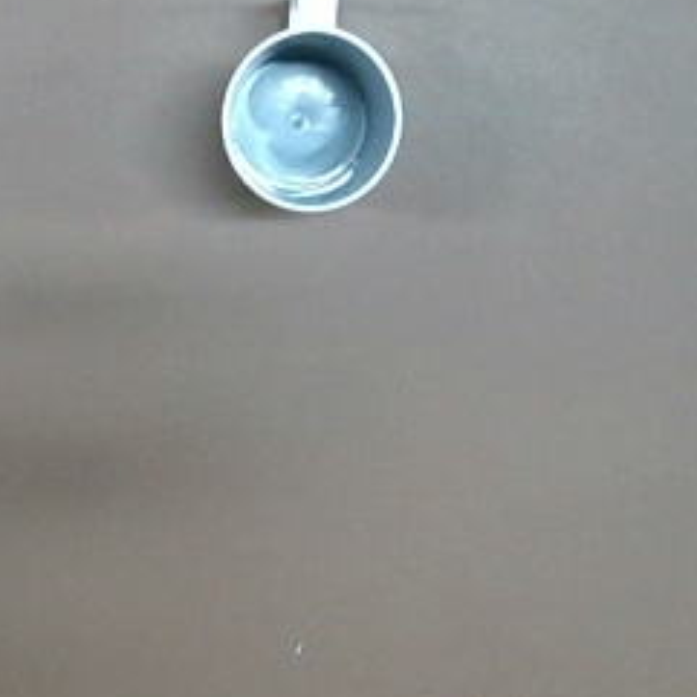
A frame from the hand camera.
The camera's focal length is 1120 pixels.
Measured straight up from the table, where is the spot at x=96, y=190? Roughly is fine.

0 inches

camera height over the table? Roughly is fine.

24 inches

